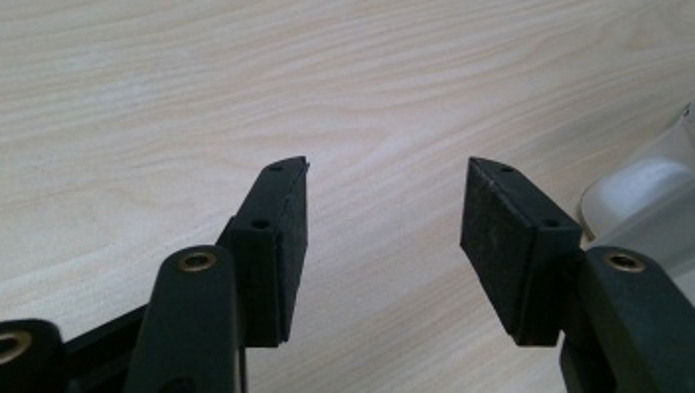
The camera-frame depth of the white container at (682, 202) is 12.0 centimeters.
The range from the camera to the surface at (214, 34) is 22.7 centimeters.
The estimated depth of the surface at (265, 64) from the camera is 22.2 centimeters.
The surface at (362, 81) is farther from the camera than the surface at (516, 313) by 14.1 centimeters.
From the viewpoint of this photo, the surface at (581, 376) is 7.0 centimeters away.
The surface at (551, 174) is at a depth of 21.4 centimeters.
